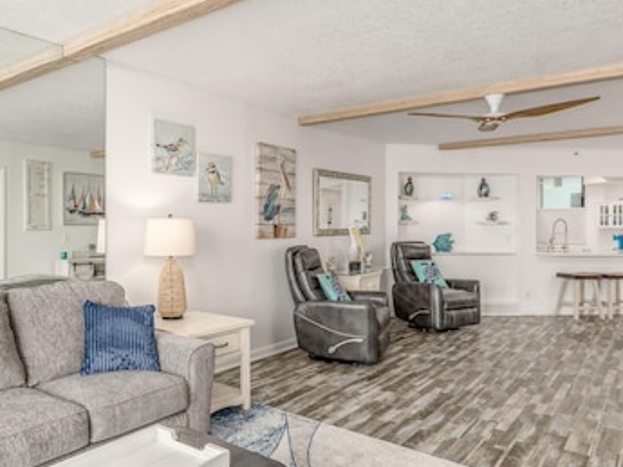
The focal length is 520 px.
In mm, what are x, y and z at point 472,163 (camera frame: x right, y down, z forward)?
(2215, -982, 7862)

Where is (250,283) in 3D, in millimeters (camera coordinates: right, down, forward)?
(-608, 486, 4935)

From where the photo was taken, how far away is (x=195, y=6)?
258cm

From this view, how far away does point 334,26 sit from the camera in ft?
10.4

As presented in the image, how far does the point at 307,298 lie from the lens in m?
5.02

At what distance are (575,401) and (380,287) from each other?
3305mm

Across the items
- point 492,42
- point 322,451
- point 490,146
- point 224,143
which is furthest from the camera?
point 490,146

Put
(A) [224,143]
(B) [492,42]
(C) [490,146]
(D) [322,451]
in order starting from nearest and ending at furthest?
(D) [322,451] → (B) [492,42] → (A) [224,143] → (C) [490,146]

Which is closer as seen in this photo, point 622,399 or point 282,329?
point 622,399

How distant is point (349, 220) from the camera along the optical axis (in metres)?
6.72

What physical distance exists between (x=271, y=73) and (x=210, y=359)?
224 centimetres

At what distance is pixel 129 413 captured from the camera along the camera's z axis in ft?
7.67

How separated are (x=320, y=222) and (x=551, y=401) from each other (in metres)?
2.97

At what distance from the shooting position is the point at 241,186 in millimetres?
4831

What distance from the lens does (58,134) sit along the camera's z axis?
3.33 metres

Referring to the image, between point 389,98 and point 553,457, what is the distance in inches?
125

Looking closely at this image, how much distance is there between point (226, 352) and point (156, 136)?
172 centimetres

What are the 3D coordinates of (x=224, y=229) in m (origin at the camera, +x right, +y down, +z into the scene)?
(-0.80, -0.03, 4.64)

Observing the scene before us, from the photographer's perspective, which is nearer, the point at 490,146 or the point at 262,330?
the point at 262,330

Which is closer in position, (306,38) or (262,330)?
(306,38)

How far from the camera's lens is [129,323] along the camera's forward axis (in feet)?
9.04

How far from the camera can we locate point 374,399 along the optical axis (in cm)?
381

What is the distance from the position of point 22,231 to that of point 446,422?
2905mm
